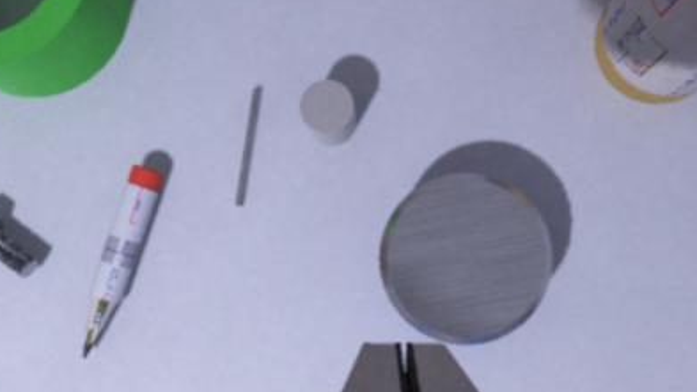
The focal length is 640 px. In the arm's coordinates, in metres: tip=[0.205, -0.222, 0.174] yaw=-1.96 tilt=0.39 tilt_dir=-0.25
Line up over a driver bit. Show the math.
Driver bit: at (247, 148)
Going straight down, the gripper lands at: (398, 328)
Offset right in the picture ≈ -0.083 m
Offset up in the picture ≈ 0.097 m
Picture right, in the arm's axes = (cos(yaw), sin(yaw)) = (cos(-1.96), sin(-1.96)) = (-0.379, -0.925)
Picture up, in the arm's axes = (-sin(yaw), cos(yaw)) = (0.925, -0.379)
Move = offset right × picture right + offset up × picture up = -0.083 × (-0.379, -0.925) + 0.097 × (0.925, -0.379) = (0.121, 0.040) m
New position = tip + move = (0.205, -0.222) + (0.121, 0.040) = (0.326, -0.182) m
Length of the move = √(0.121² + 0.040²) = 0.127 m
Lined up already (within 0.02 m)? 0.127 ≥ 0.02, so no
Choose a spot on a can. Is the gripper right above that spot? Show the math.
Can: at (465, 259)
Going straight down, the gripper lands at: (398, 328)
Offset right in the picture ≈ 0.032 m
Offset up in the picture ≈ 0.036 m
Picture right, in the arm's axes = (cos(yaw), sin(yaw)) = (cos(-1.96), sin(-1.96)) = (-0.379, -0.925)
Picture up, in the arm's axes = (-sin(yaw), cos(yaw)) = (0.925, -0.379)
Move = offset right × picture right + offset up × picture up = 0.032 × (-0.379, -0.925) + 0.036 × (0.925, -0.379) = (0.021, -0.043) m
New position = tip + move = (0.205, -0.222) + (0.021, -0.043) = (0.226, -0.265) m
Length of the move = √(0.021² + (-0.043)²) = 0.048 m
Lined up (within 0.02 m)? 0.048 ≥ 0.02, so no
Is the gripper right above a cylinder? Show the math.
Cylinder: at (328, 112)
Going straight down, the gripper lands at: (398, 328)
Offset right in the picture ≈ -0.036 m
Offset up in the picture ≈ 0.109 m
Picture right, in the arm's axes = (cos(yaw), sin(yaw)) = (cos(-1.96), sin(-1.96)) = (-0.379, -0.925)
Picture up, in the arm's axes = (-sin(yaw), cos(yaw)) = (0.925, -0.379)
Move = offset right × picture right + offset up × picture up = -0.036 × (-0.379, -0.925) + 0.109 × (0.925, -0.379) = (0.114, -0.008) m
New position = tip + move = (0.205, -0.222) + (0.114, -0.008) = (0.319, -0.230) m
Length of the move = √(0.114² + (-0.008)²) = 0.114 m
Lined up (within 0.02 m)? 0.114 ≥ 0.02, so no
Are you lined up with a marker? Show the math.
Marker: at (121, 249)
Going straight down, the gripper lands at: (398, 328)
Offset right in the picture ≈ -0.146 m
Offset up in the picture ≈ 0.040 m
Picture right, in the arm's axes = (cos(yaw), sin(yaw)) = (cos(-1.96), sin(-1.96)) = (-0.379, -0.925)
Picture up, in the arm's axes = (-sin(yaw), cos(yaw)) = (0.925, -0.379)
Move = offset right × picture right + offset up × picture up = -0.146 × (-0.379, -0.925) + 0.040 × (0.925, -0.379) = (0.092, 0.120) m
New position = tip + move = (0.205, -0.222) + (0.092, 0.120) = (0.297, -0.102) m
Length of the move = √(0.092² + 0.120²) = 0.151 m
Lined up (within 0.02 m)? 0.151 ≥ 0.02, so no
